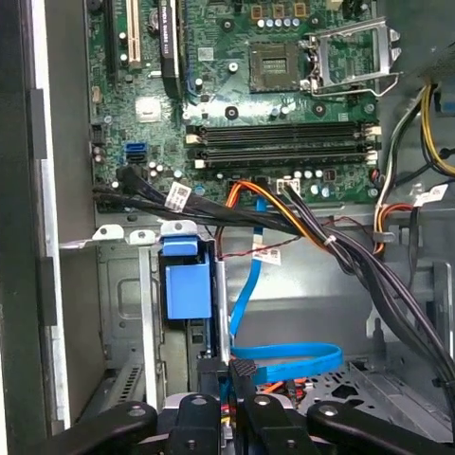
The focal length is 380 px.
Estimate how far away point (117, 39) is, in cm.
31.3
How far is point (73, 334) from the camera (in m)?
0.248
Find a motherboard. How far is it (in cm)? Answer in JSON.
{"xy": [205, 100], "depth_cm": 32.0}
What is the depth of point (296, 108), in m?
0.322
